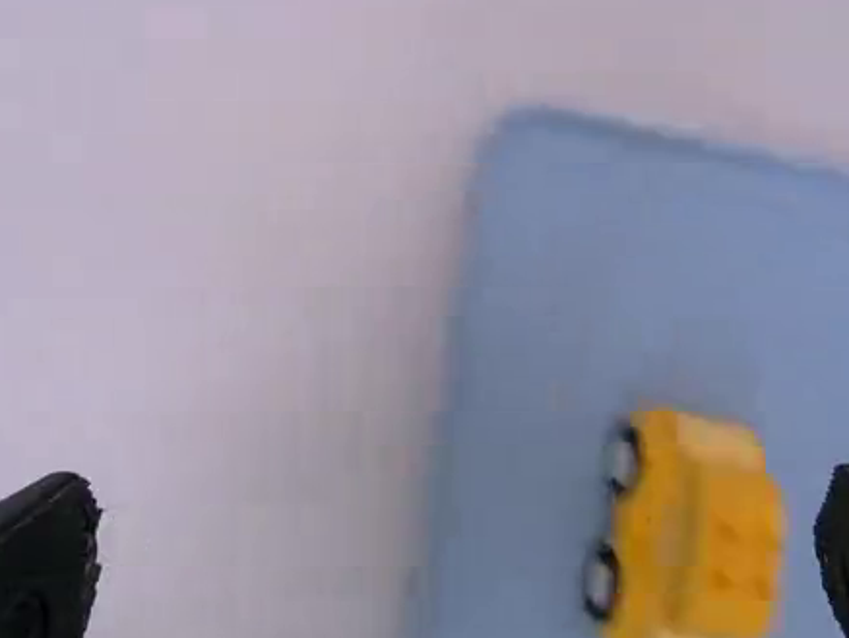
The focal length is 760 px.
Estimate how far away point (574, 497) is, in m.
0.322
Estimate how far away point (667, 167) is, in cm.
36.5
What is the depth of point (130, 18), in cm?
32.4
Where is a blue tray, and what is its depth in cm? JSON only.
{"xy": [553, 204], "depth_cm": 34.8}
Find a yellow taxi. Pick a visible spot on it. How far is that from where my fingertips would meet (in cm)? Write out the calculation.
Where the fingertips would meet: at (463, 512), depth ~ 9.5 cm
Yellow taxi: at (702, 542), depth ~ 26.9 cm
Ahead = object depth - fingertip depth = 26.9 - 9.5 = 17.4 cm
Right of the fingertips ~ 8.6 cm
Down from the fingertips ~ 7.5 cm
Distance = sqrt(ahead**2 + right**2 + down**2) = sqrt(17.4**2 + 8.6**2 + 7.5**2) = 20.8 cm
